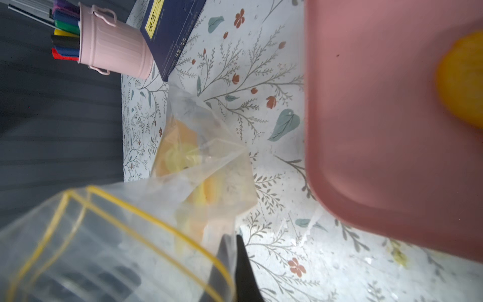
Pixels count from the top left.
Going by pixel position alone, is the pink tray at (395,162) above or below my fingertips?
above
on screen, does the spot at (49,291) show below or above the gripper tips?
below
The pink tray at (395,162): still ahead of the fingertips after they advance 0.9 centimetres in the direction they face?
yes
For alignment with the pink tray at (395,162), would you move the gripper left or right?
right
